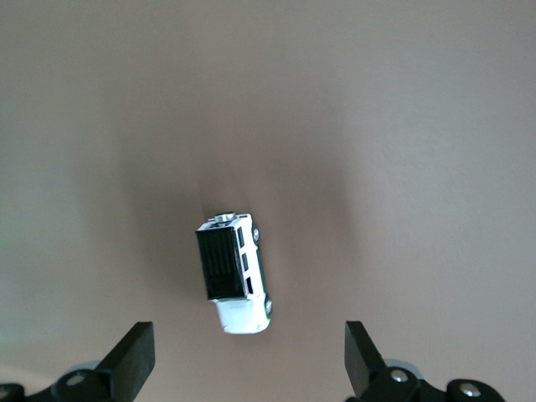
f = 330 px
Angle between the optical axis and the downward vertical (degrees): 17°
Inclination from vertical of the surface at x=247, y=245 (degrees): 7°
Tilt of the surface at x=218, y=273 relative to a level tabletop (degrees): 1°
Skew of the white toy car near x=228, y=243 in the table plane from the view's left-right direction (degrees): 81°
